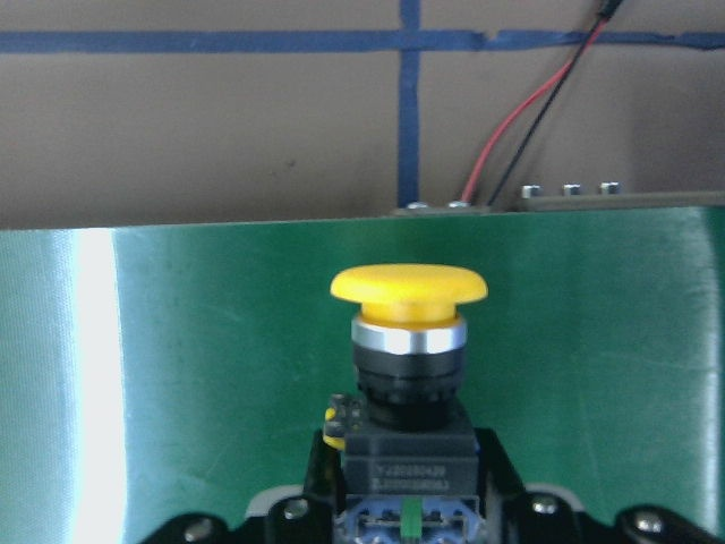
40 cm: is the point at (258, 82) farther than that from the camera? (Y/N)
N

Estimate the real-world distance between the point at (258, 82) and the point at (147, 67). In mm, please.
51 mm

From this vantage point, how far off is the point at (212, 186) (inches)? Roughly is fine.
10 in

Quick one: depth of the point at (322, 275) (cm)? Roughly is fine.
18 cm

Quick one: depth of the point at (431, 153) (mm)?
250 mm

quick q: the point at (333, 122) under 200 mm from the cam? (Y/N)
N

